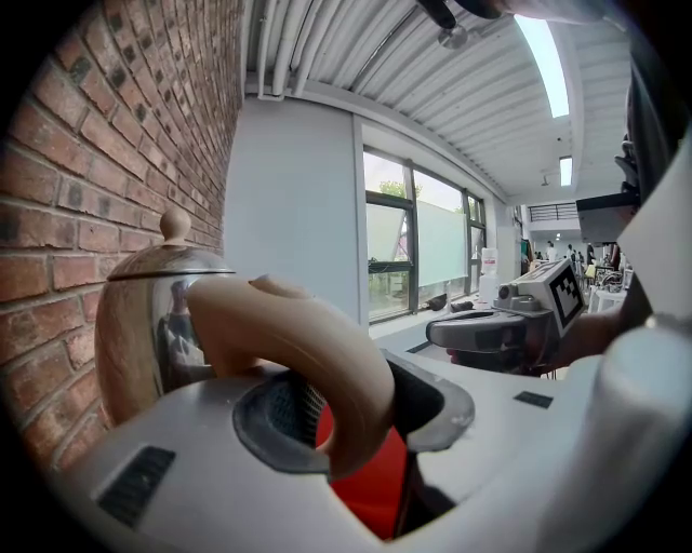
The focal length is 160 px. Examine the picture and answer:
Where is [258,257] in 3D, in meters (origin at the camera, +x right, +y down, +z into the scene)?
(-0.638, -0.109, 1.065)

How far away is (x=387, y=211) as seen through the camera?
1.93 meters

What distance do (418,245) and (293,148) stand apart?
73.99 inches

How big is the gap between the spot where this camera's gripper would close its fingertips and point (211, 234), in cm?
100.5

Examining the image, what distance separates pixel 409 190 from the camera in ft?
6.57

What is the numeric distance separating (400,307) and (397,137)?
2.13 meters

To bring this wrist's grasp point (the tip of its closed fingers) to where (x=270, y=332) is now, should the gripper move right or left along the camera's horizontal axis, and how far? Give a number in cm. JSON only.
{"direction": "left", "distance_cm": 3.9}

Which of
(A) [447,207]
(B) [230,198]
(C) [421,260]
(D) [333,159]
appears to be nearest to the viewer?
(B) [230,198]

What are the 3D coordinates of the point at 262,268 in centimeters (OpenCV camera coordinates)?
(-61.8, -3.2, 107.9)

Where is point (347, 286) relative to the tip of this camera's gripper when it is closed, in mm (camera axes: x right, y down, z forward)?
(-19, 67, 1291)

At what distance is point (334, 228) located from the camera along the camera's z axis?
1.31 m

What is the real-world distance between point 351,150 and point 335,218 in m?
0.72

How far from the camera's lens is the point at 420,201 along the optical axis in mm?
2133

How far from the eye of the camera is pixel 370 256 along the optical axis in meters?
1.87

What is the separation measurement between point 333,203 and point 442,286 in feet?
7.27

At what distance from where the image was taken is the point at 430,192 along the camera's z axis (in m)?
2.24

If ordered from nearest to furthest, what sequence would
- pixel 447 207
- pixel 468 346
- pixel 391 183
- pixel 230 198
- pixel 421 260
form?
pixel 468 346 → pixel 230 198 → pixel 391 183 → pixel 421 260 → pixel 447 207

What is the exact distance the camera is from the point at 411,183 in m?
1.98

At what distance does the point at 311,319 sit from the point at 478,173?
3787 millimetres

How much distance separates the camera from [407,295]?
2.16 metres

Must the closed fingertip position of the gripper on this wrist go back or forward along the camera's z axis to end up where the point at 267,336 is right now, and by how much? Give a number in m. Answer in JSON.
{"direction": "back", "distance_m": 0.050}

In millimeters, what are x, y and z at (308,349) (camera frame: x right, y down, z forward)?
(-16, 31, 61)

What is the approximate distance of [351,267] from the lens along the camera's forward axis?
1.41m

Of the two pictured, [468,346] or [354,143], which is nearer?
[468,346]

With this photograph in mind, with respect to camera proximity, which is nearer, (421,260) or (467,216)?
(421,260)

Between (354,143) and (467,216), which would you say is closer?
(354,143)

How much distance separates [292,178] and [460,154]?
2648mm
